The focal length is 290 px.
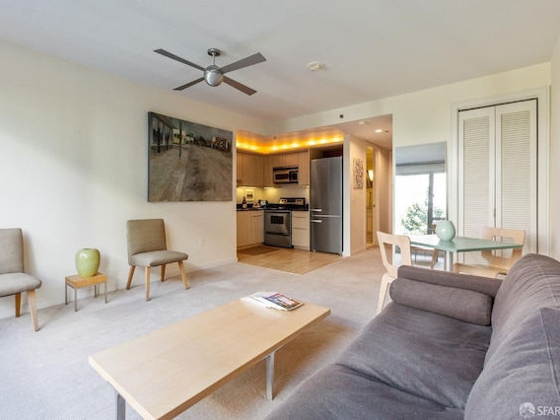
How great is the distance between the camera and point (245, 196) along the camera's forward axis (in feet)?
23.9

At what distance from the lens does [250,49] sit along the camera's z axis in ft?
9.41

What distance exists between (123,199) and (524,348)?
12.7ft

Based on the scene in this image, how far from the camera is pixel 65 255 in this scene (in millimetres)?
3067

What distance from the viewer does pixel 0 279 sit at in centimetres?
227

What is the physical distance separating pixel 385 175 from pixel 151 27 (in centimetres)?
641

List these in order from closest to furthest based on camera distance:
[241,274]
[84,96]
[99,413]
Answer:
[99,413] → [84,96] → [241,274]

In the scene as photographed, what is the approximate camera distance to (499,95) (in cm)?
359

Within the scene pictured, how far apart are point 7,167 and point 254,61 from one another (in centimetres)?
254

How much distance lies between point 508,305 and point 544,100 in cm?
323

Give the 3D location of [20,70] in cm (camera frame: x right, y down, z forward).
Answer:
(-255, -137, 275)

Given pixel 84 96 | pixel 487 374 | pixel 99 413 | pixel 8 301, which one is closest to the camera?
pixel 487 374

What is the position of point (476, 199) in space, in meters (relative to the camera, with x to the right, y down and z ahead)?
(2.49, -0.13, 3.77)

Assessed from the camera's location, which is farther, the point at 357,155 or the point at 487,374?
the point at 357,155

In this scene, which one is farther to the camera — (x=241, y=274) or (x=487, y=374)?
(x=241, y=274)

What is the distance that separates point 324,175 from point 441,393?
17.2ft

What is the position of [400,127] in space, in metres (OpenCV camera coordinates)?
(1.75, -1.20, 4.28)

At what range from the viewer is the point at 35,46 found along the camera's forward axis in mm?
2769

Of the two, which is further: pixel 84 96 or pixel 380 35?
pixel 84 96

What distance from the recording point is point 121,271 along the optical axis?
3.54 m

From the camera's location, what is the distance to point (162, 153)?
154 inches

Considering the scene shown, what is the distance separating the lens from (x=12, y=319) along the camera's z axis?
2549 millimetres

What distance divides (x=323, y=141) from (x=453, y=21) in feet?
12.4
